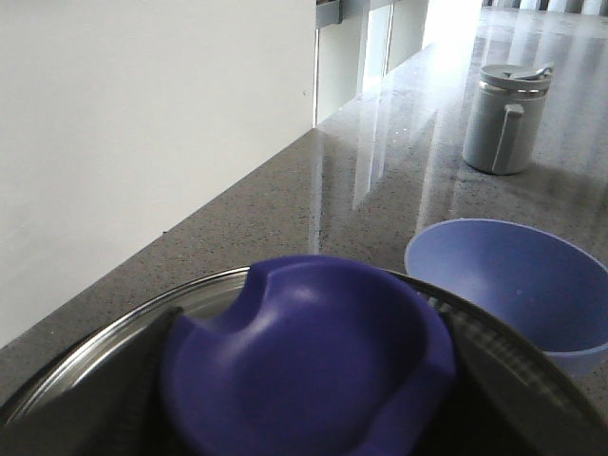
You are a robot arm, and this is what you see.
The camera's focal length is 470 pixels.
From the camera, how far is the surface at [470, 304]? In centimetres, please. 18.2 centimetres or so.
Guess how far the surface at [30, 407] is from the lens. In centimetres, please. Estimated at 6.9 centimetres.
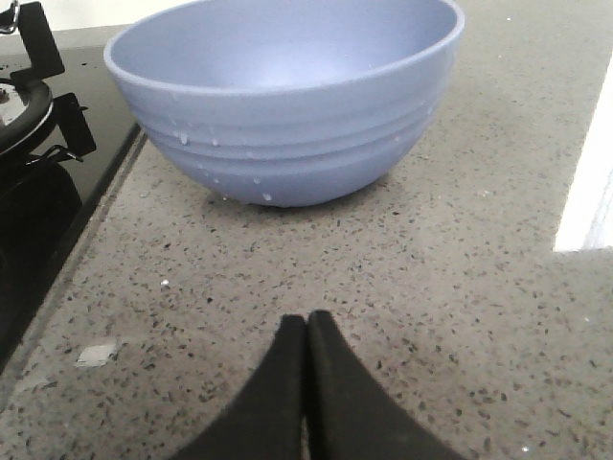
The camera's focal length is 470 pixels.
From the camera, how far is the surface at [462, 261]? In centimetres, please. 18.4 centimetres or so.
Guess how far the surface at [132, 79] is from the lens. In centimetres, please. Estimated at 16.4 centimetres.
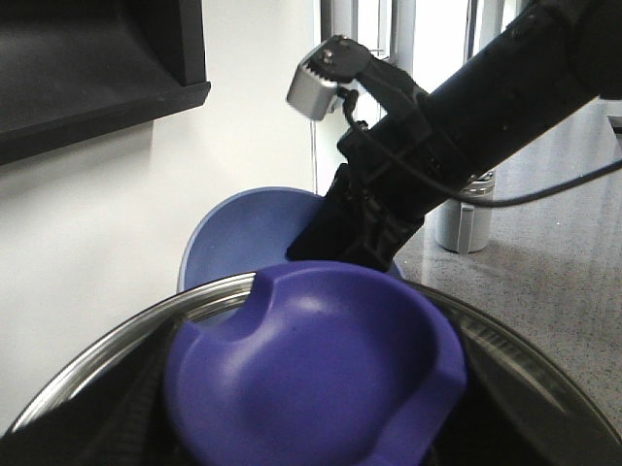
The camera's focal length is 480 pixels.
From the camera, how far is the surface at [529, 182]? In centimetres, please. 109.9 centimetres or so.
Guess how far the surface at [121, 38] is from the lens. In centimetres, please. Estimated at 42.6 centimetres.
